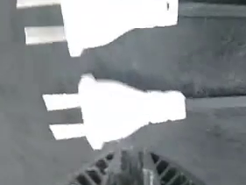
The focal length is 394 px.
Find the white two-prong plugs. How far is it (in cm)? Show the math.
Position in the image: (122, 110)
Endpoints: (105, 79), (126, 137)
Span in pixels = sqrt((126 - 105)^2 + (137 - 79)^2) = 62 px
Real span ≈ 2.6 cm
Depth = focal length * real span / span in pixels = 394 * 2.6 / 62 = 16.5 cm
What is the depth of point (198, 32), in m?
0.143
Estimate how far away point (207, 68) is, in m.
0.151
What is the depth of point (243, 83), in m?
0.155
